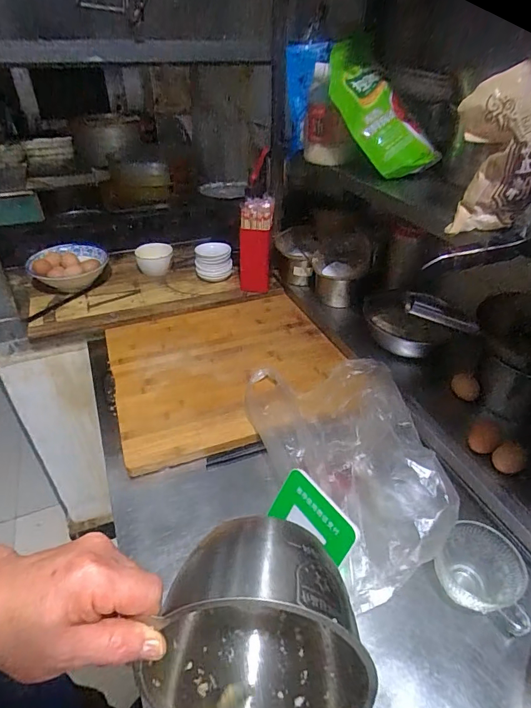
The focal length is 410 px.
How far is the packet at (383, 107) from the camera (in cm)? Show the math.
Endpoints: (334, 44), (419, 172)
Actual span: about 24.8 cm
Span in pixels = sqrt((419 - 334)^2 + (172 - 44)^2) = 154 px
Depth = focal length * actual span / span in pixels = 410 * 24.8 / 154 = 66.0 cm
